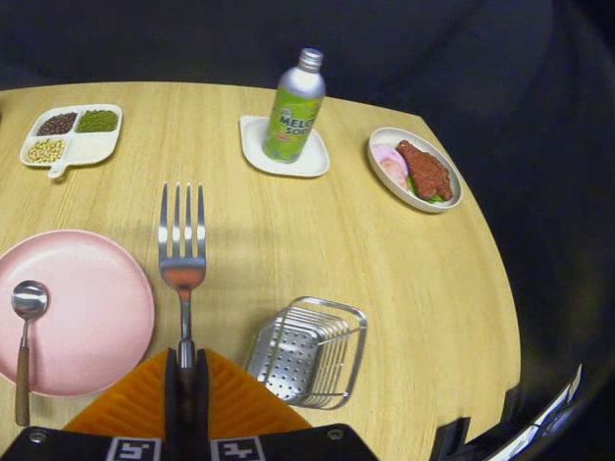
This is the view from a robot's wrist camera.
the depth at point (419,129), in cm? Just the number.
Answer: 69.8
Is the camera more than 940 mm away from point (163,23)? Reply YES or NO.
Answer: NO
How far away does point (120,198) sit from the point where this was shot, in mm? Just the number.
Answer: 358
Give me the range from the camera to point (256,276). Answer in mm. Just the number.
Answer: 359
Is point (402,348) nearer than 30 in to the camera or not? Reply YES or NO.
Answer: YES
